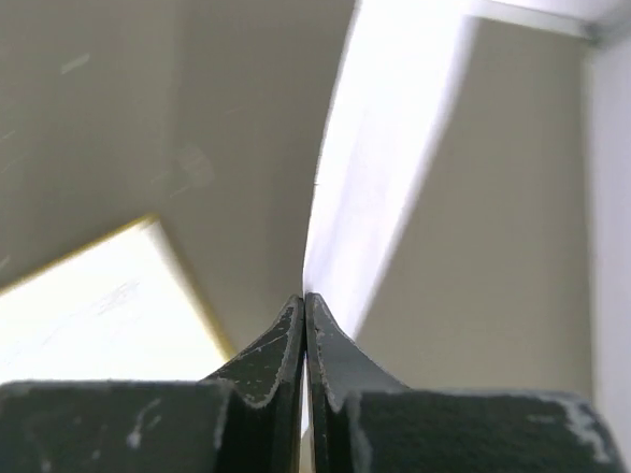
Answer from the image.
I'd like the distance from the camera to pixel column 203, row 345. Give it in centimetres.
36.2
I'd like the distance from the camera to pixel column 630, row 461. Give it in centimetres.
44.5
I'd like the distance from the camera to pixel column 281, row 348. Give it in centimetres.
9.4
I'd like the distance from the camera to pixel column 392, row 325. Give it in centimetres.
40.9
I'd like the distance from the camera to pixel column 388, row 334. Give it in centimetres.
40.7
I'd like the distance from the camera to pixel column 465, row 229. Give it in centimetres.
44.0
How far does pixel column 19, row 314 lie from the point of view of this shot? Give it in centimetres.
33.3
